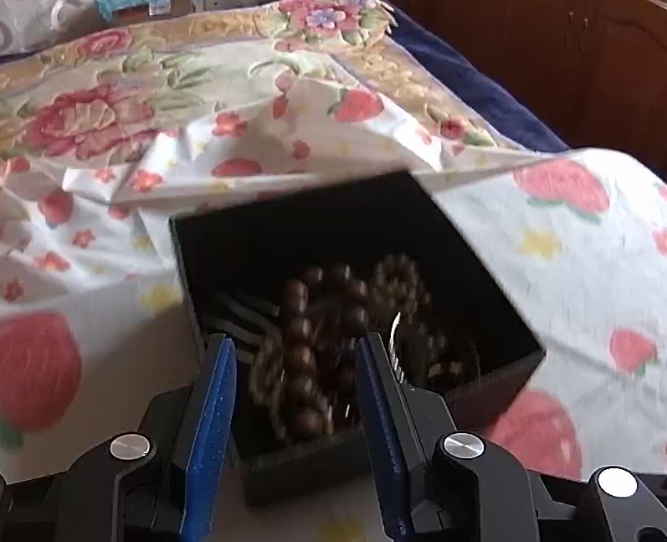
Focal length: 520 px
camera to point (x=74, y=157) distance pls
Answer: 802 millimeters.
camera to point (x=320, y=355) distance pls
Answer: 222 millimeters.
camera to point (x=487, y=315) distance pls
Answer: 227 millimeters.
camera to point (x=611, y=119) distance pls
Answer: 1263 millimeters.
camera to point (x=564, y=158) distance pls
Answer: 387 millimeters.
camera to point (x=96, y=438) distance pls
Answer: 214 millimeters.
